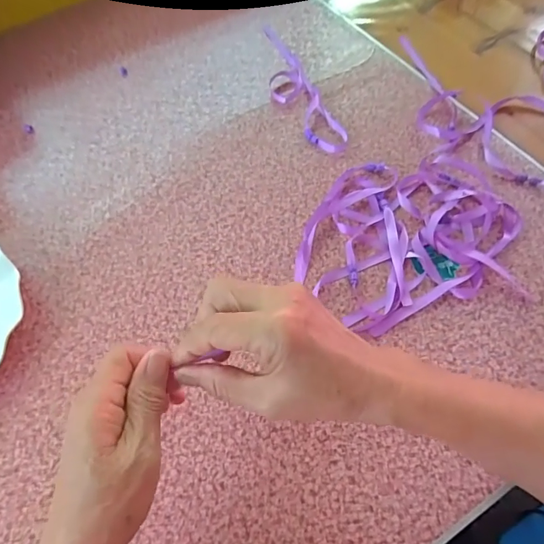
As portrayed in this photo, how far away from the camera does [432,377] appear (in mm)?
267

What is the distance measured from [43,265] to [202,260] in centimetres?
16.5

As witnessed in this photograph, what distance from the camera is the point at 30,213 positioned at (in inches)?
18.72

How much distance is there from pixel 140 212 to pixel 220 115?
0.544ft

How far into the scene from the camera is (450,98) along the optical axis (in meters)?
0.53

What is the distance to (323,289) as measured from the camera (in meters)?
0.42

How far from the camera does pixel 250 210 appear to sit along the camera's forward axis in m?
0.47

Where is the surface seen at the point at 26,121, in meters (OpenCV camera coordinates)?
(-0.312, -0.192, 0.545)

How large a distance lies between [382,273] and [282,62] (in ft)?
1.12

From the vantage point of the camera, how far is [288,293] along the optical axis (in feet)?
0.86

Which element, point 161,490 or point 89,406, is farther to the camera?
point 161,490

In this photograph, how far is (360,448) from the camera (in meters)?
0.35

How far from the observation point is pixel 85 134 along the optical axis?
1.743 feet

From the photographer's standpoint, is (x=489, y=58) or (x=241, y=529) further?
(x=489, y=58)

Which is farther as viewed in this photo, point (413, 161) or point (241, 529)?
point (413, 161)

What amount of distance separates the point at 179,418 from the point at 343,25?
571 millimetres

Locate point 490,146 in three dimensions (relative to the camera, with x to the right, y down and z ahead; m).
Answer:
(0.251, -0.144, 0.492)

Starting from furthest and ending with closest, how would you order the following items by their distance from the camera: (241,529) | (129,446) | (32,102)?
(32,102) > (241,529) > (129,446)

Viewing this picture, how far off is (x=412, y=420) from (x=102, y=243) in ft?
1.16

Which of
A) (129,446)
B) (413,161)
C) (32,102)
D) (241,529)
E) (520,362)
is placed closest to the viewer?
(129,446)

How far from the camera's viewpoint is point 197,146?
0.51m

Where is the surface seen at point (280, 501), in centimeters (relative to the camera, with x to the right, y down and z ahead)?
(0.6, 17.8, 33.1)

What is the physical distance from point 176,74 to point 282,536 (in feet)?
1.81
